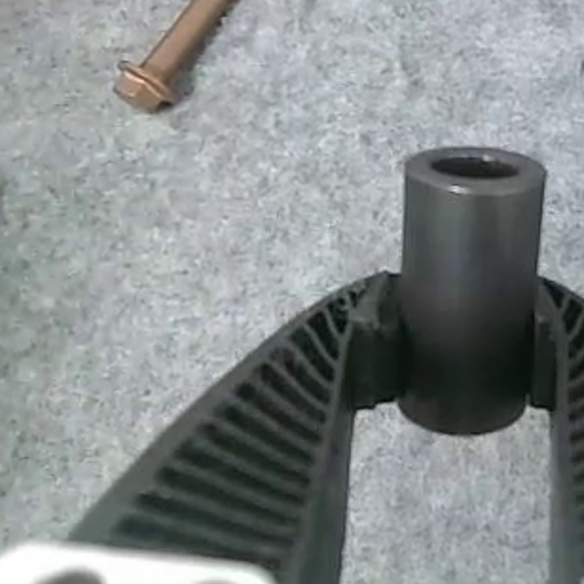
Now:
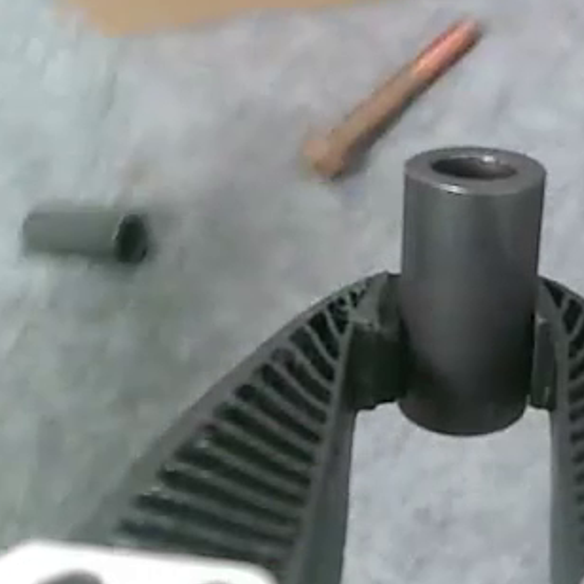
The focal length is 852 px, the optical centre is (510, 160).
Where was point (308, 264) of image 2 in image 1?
[153, 197]
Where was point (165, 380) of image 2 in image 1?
[37, 337]
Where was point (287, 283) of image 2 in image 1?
[136, 219]
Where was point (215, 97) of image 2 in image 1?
[20, 53]
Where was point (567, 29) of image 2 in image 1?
out of view
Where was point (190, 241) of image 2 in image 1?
[29, 201]
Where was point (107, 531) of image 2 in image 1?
on the gripper
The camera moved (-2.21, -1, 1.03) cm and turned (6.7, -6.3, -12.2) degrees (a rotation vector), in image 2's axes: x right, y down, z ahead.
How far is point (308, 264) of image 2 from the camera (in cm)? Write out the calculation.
Match in image 1: (153, 197)
Lens distortion: small
With the camera's turn undone = (153, 197) rotated by (-6.7, 6.3, 12.2) degrees = (246, 229)
Shift in x = 246 - 308 = -62 px
Pixels from centre = 246 - 510 = -264 px
Depth = (focal length * move right - pixels from centre * move ahead) / shift = (852 * (-2.21) - (-264) * 1.03) / (-62) = (-1882.92 - (-271.92)) / (-62) = -1611 / (-62) = 26.0 cm
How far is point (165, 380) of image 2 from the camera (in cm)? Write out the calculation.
Match in image 1: (37, 337)
Lens distortion: small
With the camera's turn undone = (37, 337) rotated by (-6.7, 6.3, 12.2) degrees = (107, 338)
Shift in x = 107 - 165 = -58 px
Pixels from centre = 107 - 510 = -403 px
Depth = (focal length * move right - pixels from centre * move ahead) / shift = (852 * (-2.21) - (-403) * 1.03) / (-58) = (-1882.92 - (-415.09)) / (-58) = -1467.83 / (-58) = 25.3 cm
